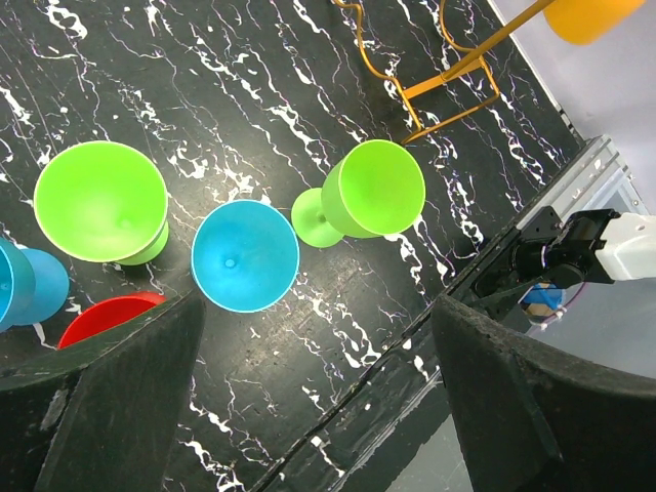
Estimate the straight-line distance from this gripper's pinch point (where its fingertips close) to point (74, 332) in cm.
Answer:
20.0

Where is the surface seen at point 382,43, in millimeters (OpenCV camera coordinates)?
(85, -282, 550)

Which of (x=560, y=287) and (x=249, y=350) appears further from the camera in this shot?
(x=560, y=287)

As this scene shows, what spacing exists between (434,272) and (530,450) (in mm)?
483

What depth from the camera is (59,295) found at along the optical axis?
0.396 meters

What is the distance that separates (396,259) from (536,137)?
0.325 meters

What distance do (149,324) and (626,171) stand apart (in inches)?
32.91

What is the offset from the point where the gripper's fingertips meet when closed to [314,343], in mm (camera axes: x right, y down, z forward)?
(-6, 95, 333)

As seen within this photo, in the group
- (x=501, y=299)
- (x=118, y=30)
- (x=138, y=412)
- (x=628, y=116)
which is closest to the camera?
(x=138, y=412)

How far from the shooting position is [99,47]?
43.0 cm

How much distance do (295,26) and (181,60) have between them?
153 millimetres

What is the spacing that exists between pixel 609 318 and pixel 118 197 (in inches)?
28.98

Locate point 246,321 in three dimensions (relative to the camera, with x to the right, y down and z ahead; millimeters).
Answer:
(-85, 83, 458)

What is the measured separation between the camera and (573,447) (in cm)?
6.4

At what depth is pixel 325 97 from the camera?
1.686 feet

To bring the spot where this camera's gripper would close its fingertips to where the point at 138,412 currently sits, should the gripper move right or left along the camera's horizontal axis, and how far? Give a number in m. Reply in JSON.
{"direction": "left", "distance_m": 0.042}

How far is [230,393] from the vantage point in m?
0.446

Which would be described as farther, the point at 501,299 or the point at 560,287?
the point at 501,299

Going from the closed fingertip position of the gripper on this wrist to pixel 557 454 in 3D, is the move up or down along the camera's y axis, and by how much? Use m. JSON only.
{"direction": "down", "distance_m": 0.017}

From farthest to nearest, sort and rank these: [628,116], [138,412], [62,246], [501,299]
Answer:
[628,116] > [501,299] > [62,246] > [138,412]

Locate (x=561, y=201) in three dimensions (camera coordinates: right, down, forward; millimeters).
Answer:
(384, -76, 636)

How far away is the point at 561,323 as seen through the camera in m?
0.618

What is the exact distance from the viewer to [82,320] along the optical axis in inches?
10.38

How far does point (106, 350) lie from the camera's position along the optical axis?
3.45 inches

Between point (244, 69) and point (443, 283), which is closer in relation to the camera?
point (244, 69)

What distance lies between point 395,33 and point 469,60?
0.130 meters

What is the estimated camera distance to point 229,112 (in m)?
0.471
